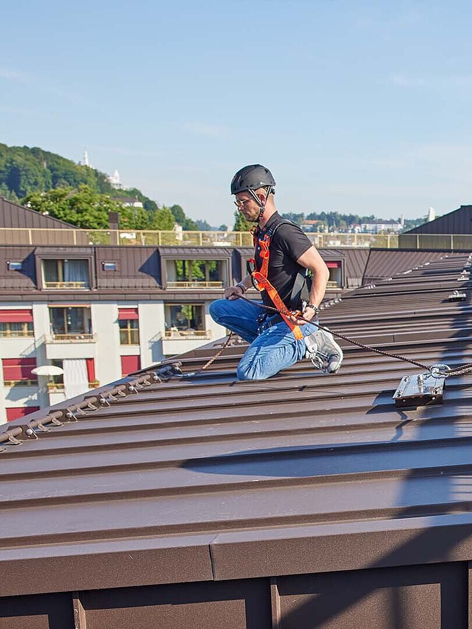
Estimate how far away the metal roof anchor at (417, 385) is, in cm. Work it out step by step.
Edges: (393, 393), (445, 386)
True size ~ 32.0 cm
Size in pixels = sqrt((445 - 393)**2 + (393 - 386)**2) = 52 px
Focal length ~ 680 px
Distance = focal length * true size / size in pixels = 680 * 32.0 / 52 = 418.5 cm
